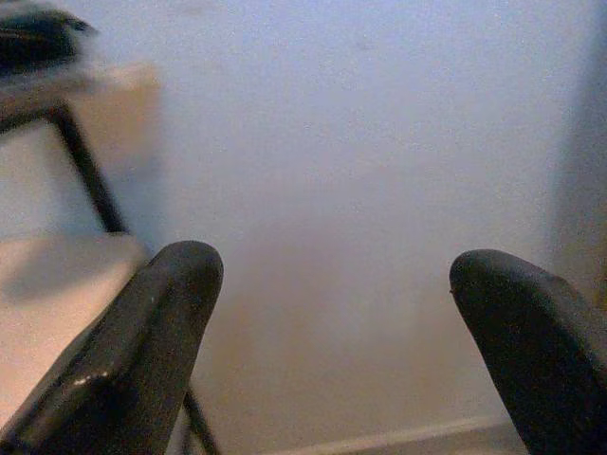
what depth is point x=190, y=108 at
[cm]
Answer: 45.4 cm
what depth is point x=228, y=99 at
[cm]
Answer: 45.4 cm
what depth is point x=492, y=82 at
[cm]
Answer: 46.8 cm
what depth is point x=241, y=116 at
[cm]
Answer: 46.5 cm
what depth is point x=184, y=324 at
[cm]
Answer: 7.8 cm
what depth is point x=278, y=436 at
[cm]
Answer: 79.9 cm
